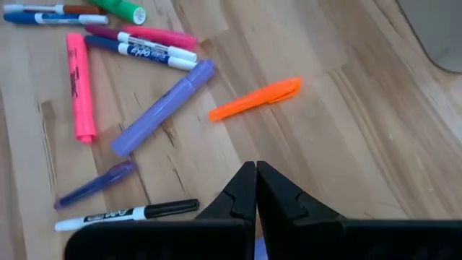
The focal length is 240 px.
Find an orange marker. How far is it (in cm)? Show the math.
Location: (283, 89)
Edges: (209, 114), (300, 84)
Apparent span = sqrt((300 - 209)^2 + (114 - 84)^2) = 96 px
Real span: about 8.6 cm
Depth = focal length * real span / apparent span = 240 * 8.6 / 96 = 21.5 cm
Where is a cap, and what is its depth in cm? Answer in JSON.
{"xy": [170, 38], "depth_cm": 23.7}
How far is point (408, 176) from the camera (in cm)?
18.2
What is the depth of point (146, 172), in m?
0.22
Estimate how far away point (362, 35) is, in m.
0.21
